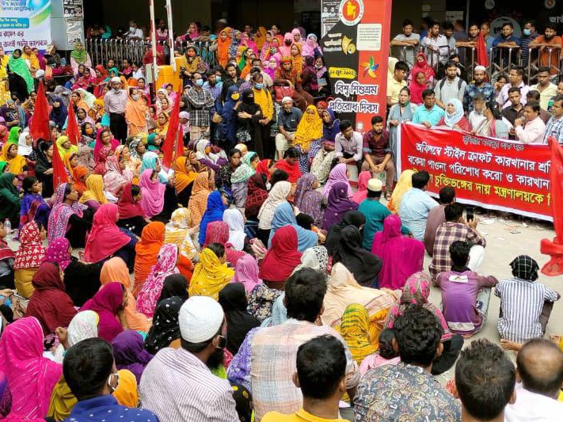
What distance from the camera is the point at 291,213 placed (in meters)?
8.51

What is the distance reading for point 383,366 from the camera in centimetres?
349

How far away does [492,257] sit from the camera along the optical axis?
9085 millimetres

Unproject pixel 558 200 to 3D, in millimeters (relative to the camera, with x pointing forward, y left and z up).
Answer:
(5667, -1961, 73)

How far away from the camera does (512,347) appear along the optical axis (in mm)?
5778

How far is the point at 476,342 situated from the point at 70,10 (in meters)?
22.8

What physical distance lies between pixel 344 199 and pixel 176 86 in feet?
29.8

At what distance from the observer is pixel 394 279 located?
753 cm

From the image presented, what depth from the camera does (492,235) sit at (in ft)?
32.3

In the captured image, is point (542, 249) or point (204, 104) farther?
point (204, 104)

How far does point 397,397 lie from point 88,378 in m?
1.29

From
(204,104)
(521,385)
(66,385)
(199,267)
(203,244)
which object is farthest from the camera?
(204,104)

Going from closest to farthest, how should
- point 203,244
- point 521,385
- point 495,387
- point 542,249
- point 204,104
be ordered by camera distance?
point 495,387 < point 521,385 < point 542,249 < point 203,244 < point 204,104

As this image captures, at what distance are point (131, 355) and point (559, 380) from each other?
2.61 meters

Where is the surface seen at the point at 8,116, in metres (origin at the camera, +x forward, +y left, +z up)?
(15.63, 5.26, 1.81)

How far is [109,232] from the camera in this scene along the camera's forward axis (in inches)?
329

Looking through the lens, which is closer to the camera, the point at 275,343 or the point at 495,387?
the point at 495,387

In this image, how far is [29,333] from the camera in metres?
4.79

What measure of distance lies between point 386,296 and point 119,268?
2.37 m

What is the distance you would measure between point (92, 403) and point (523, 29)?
1545cm

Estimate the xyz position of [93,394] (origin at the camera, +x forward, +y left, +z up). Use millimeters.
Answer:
(3376, 787, -771)

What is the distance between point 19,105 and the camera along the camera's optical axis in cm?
1711

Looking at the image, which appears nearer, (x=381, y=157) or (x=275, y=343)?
(x=275, y=343)
